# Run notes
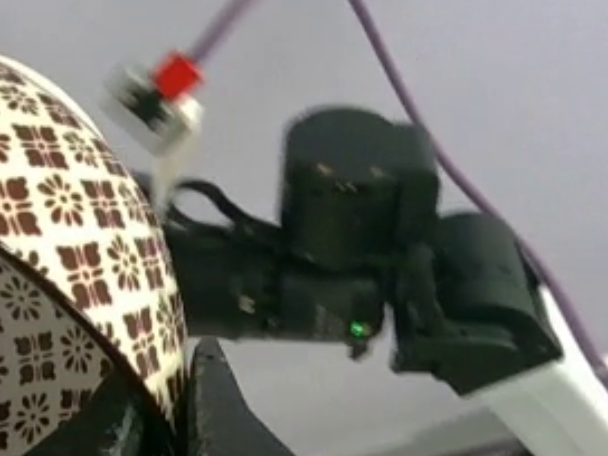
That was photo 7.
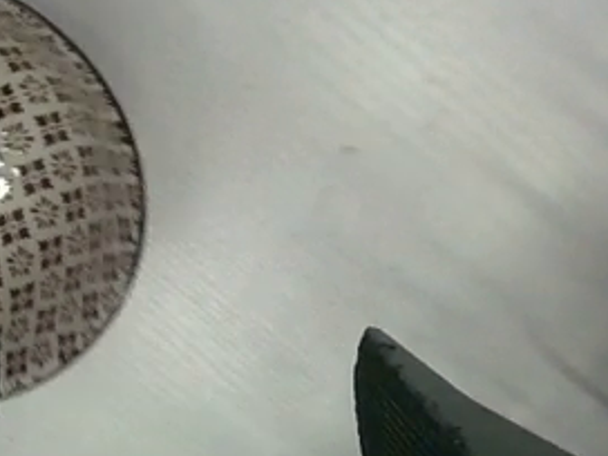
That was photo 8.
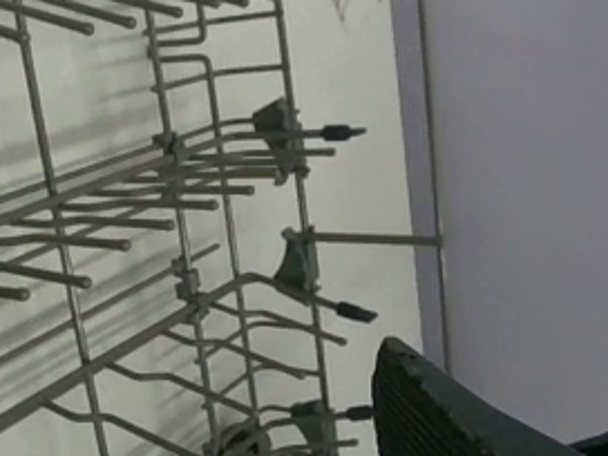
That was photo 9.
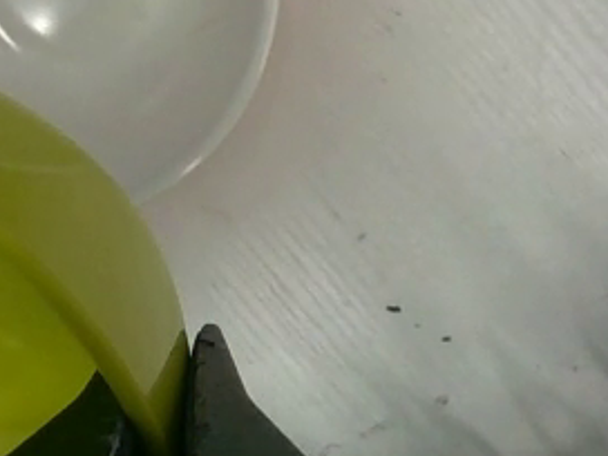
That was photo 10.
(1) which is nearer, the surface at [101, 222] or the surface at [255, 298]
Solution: the surface at [101, 222]
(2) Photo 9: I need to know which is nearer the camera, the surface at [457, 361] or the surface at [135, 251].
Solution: the surface at [135, 251]
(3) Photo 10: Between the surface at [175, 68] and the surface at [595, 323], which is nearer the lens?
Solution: the surface at [175, 68]
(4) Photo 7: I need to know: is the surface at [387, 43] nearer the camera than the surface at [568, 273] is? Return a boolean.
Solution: true
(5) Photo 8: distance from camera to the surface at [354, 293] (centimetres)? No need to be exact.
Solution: 29 cm
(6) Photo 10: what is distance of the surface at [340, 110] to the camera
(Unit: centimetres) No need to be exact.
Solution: 26 cm
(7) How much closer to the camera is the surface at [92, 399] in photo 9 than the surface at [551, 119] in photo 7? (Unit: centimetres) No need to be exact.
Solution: 31 cm
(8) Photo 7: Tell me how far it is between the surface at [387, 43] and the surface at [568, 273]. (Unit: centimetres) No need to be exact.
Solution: 29 cm
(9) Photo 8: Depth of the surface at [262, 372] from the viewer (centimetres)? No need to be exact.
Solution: 30 cm
